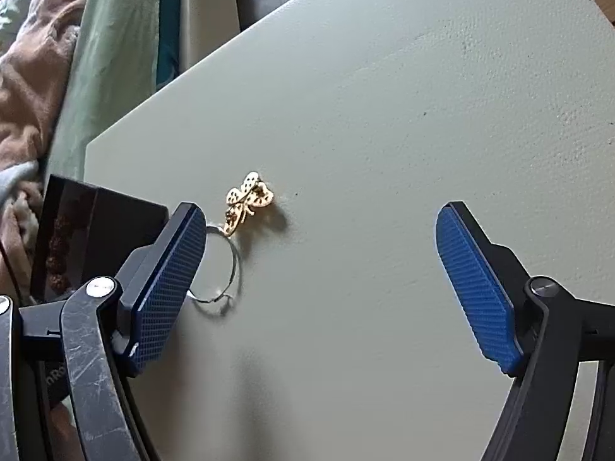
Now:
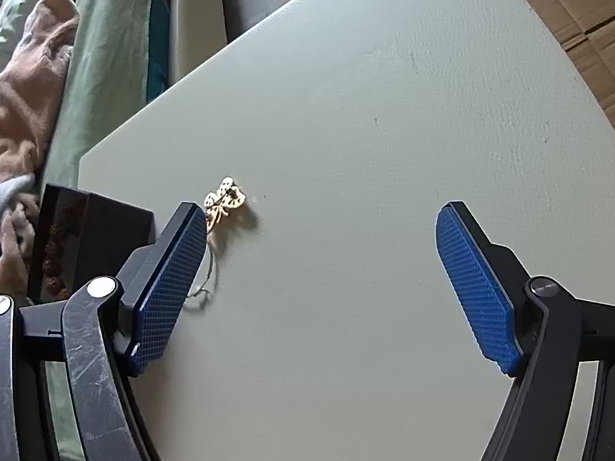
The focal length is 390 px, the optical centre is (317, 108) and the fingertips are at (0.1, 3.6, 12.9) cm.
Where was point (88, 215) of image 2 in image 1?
[96, 210]
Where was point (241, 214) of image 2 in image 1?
[268, 214]
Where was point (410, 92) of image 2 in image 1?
[457, 81]
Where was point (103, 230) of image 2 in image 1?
[111, 227]
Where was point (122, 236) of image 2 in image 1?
[132, 233]
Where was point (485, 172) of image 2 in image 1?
[543, 170]
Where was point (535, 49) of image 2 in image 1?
[593, 38]
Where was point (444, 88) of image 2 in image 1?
[496, 78]
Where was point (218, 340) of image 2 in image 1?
[236, 345]
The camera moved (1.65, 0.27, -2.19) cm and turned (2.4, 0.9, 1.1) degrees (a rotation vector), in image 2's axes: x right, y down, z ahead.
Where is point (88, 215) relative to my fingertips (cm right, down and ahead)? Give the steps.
Same point in image 1: (96, 210)
Lens distortion: too large to triangulate
Depth ≈ 23.2 cm
Right of the camera ≈ -16.1 cm
Down from the camera ≈ 7.5 cm
From the fingertips = (right, down, depth) − fingertips = (-16.1, 7.5, 23.2) − (0.1, 3.6, 12.9) = (-16.2, 3.9, 10.3) cm
Would closing now pinch that exact spot? no
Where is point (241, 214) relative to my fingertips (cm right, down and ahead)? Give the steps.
Same point in image 1: (268, 214)
Lens distortion: too large to triangulate
Depth ≈ 23.4 cm
Right of the camera ≈ -4.7 cm
Down from the camera ≈ 6.6 cm
From the fingertips = (right, down, depth) − fingertips = (-4.7, 6.6, 23.4) − (0.1, 3.6, 12.9) = (-4.8, 3.0, 10.5) cm
Would closing now pinch that exact spot? no
